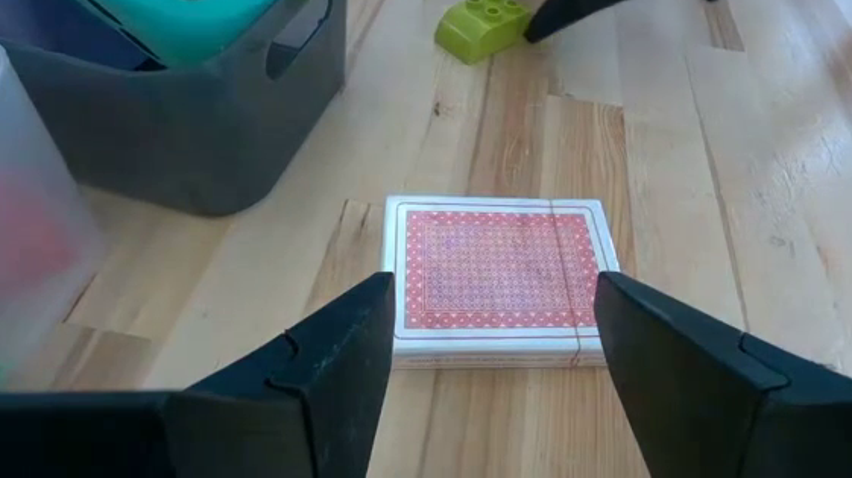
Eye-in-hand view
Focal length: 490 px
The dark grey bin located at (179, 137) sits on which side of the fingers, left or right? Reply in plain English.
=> The side of the gripper that the dark grey bin located at (179, 137) is on is the left.
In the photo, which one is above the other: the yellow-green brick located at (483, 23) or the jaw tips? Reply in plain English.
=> In the photo, the yellow-green brick located at (483, 23) is above the jaw tips.
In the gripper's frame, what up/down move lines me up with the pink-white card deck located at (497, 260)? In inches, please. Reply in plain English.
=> The up/down offset of the pink-white card deck located at (497, 260) from the tool axis, in the end effector's frame, is 1.1 inches down.
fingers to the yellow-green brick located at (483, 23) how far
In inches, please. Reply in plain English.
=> Distance from the claw tips to the yellow-green brick located at (483, 23) is estimated at 8.6 inches.
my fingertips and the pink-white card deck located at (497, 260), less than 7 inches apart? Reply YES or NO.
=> YES
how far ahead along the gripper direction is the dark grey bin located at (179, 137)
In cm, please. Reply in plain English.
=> In the pointing direction, the distance still to close between the jaws and the dark grey bin located at (179, 137) is 6.9 centimetres.
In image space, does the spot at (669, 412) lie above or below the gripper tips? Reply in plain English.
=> The spot at (669, 412) appears below the gripper tips in the photo.
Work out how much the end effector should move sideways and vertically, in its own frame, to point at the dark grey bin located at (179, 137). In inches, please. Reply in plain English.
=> The alignment correction needed for the dark grey bin located at (179, 137) in the gripper frame is 4.2 inches left and 0.8 inches up.
